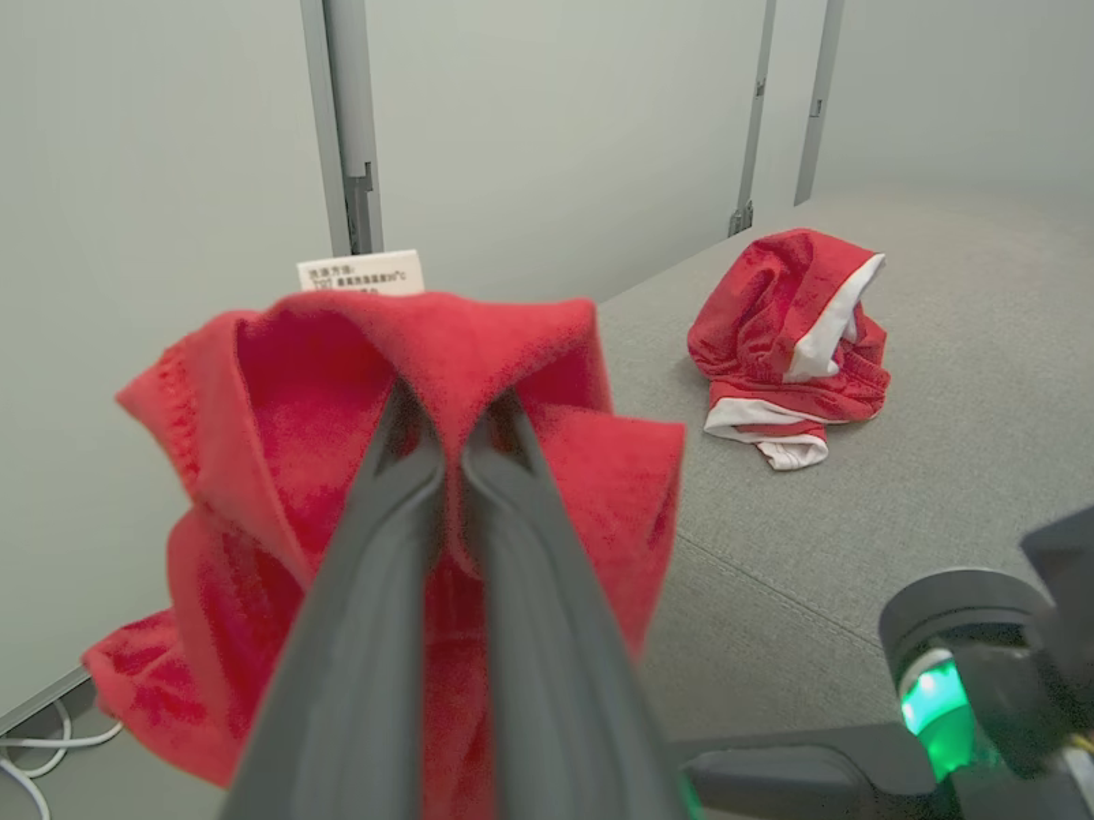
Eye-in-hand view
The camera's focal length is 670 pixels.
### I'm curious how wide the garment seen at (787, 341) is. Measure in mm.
143 mm

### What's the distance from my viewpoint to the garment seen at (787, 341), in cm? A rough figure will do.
44 cm

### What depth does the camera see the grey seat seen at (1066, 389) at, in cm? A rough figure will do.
51 cm

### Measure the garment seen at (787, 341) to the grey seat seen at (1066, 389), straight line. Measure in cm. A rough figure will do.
27 cm

